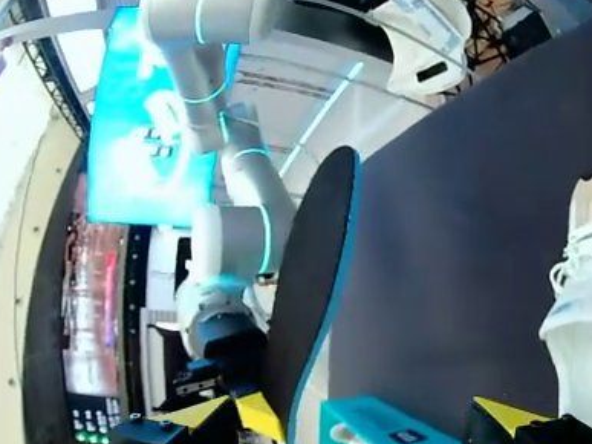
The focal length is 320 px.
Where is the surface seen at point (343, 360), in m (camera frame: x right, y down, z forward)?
(0.133, 0.404, 0.879)

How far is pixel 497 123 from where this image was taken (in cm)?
44.2

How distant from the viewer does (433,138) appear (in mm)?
611

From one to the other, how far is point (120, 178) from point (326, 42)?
1367 millimetres

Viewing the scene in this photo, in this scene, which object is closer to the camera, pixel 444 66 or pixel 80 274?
pixel 444 66

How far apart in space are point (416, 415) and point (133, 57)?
5.420 ft

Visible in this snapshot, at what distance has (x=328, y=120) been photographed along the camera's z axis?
400.8 cm

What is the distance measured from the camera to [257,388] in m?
0.227

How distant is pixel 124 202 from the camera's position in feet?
4.607

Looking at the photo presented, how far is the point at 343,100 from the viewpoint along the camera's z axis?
3.580 meters

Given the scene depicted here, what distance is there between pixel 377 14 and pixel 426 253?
1.368 metres

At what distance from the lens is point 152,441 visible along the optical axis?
0.060 metres

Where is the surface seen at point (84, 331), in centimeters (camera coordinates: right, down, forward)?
(-433.6, 188.2, 521.7)

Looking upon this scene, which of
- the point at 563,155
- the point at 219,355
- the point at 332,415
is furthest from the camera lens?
the point at 332,415

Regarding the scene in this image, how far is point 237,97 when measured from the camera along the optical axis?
3.995 metres

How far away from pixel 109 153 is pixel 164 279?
17.850 feet

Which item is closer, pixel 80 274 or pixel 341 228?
pixel 341 228

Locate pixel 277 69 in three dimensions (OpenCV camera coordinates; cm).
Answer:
(-27.2, -177.5, 348.1)

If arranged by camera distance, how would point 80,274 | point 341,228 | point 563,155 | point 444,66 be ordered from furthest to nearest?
point 80,274, point 444,66, point 563,155, point 341,228

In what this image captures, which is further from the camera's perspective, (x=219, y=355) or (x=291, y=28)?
(x=291, y=28)

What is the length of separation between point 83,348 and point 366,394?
664.2 cm

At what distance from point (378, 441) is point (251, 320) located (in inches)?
12.56

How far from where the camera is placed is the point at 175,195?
57.48 inches
